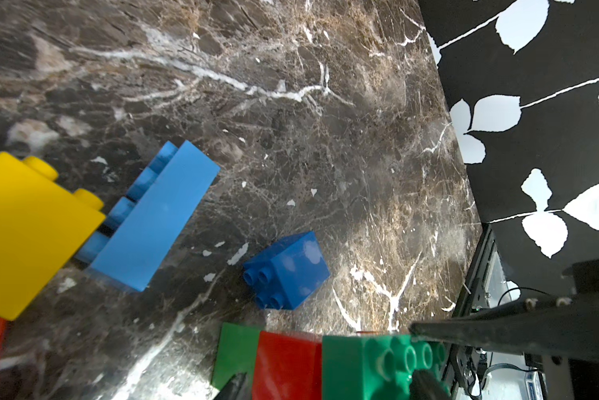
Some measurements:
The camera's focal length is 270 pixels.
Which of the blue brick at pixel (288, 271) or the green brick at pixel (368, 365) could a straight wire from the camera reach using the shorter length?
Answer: The green brick
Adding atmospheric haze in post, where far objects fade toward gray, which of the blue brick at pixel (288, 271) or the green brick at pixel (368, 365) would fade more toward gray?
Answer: The blue brick
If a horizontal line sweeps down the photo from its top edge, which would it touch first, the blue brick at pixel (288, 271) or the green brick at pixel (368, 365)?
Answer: The blue brick
